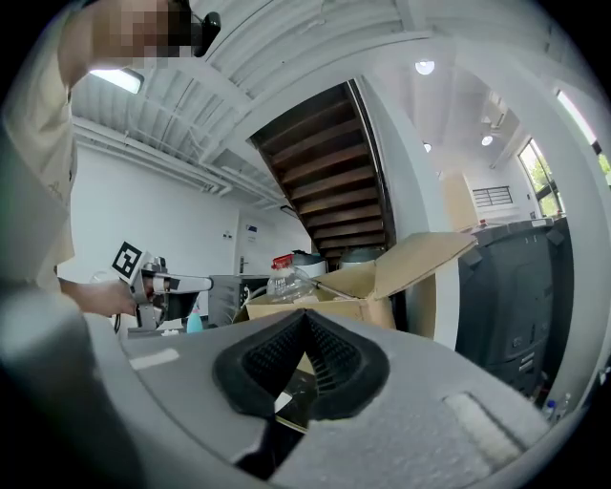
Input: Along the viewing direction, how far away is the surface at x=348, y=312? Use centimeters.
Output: 31.6
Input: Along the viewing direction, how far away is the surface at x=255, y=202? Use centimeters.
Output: 295.3
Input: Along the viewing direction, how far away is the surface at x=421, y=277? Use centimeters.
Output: 23.2
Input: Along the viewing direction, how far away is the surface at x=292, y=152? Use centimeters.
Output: 153.0
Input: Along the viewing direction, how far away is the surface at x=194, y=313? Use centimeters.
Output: 54.1
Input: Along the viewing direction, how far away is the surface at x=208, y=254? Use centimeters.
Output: 209.7
